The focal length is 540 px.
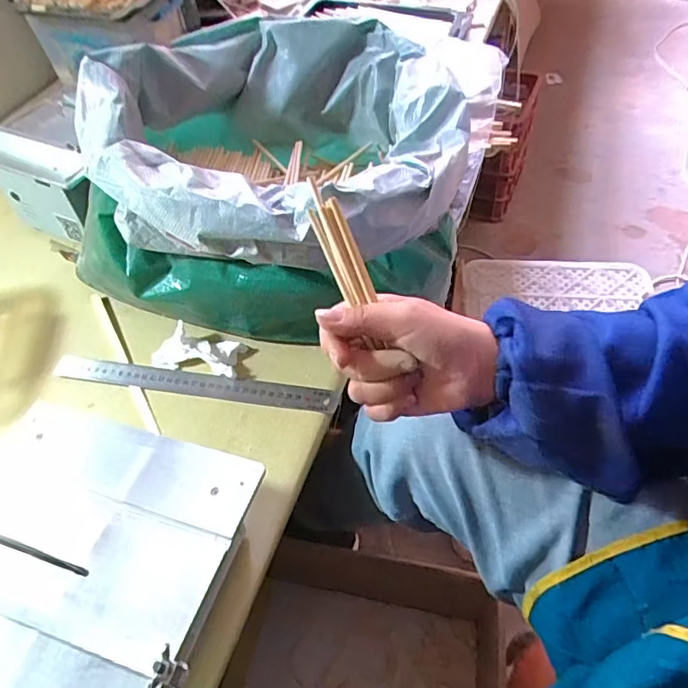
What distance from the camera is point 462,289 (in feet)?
3.849

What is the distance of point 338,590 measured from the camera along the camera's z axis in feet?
2.563

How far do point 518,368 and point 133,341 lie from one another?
46.7 centimetres

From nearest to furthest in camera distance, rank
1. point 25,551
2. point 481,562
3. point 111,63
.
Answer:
point 25,551, point 481,562, point 111,63

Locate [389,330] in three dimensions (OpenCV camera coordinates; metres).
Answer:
(0.031, -0.009, 0.363)

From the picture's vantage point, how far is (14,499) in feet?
1.391

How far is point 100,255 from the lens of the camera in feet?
1.932

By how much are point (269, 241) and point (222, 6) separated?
96.0cm

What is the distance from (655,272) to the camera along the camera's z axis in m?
1.626

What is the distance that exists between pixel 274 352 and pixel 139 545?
0.267 meters

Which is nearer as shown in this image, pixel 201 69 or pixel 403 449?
pixel 403 449

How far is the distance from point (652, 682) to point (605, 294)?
93.7cm

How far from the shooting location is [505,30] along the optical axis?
47.99 inches

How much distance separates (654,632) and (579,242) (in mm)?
1489

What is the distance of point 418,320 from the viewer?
0.359 m

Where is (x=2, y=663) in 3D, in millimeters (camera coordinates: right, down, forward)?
(-220, 206, 348)

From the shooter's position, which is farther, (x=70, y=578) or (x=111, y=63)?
(x=111, y=63)

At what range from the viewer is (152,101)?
0.591 meters

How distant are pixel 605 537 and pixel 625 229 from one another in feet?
4.840

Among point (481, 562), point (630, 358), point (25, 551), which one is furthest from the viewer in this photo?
point (481, 562)

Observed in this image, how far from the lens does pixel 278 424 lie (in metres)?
0.552

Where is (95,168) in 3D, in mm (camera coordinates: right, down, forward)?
(-229, -162, 499)

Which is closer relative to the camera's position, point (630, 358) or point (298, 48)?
point (630, 358)
